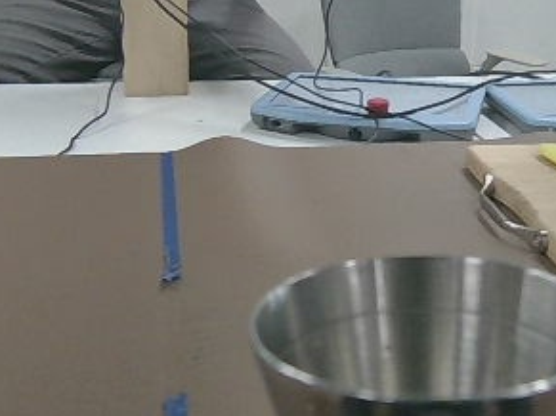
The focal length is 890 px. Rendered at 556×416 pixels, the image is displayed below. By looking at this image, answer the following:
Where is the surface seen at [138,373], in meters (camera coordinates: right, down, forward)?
(-0.065, 0.077, 0.430)

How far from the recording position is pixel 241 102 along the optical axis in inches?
51.48

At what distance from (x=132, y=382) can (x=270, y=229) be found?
19.2 centimetres

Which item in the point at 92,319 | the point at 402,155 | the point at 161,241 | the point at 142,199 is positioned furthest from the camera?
the point at 402,155

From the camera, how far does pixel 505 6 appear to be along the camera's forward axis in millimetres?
2735

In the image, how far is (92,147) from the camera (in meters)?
1.10

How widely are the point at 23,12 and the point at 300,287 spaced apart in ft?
4.62

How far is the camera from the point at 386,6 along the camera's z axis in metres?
2.23

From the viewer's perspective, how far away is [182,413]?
0.40 meters

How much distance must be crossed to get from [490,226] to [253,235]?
160mm

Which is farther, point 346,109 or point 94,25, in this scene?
point 94,25

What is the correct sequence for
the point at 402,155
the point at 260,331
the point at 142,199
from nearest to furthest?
the point at 260,331, the point at 142,199, the point at 402,155

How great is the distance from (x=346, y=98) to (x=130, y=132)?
0.954ft

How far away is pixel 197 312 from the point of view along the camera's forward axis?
0.49m

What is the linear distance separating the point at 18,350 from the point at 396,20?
1935 mm

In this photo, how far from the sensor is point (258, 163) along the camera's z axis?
2.356 ft

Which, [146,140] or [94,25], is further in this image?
[94,25]

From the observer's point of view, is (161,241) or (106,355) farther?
(161,241)

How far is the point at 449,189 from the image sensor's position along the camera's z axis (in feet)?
2.17

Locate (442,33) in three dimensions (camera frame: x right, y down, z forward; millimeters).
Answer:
(438, -467, 2325)

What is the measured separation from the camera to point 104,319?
480 mm

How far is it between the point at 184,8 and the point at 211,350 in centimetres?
93.7

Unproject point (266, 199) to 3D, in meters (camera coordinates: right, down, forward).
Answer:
(-0.008, -0.006, 0.645)
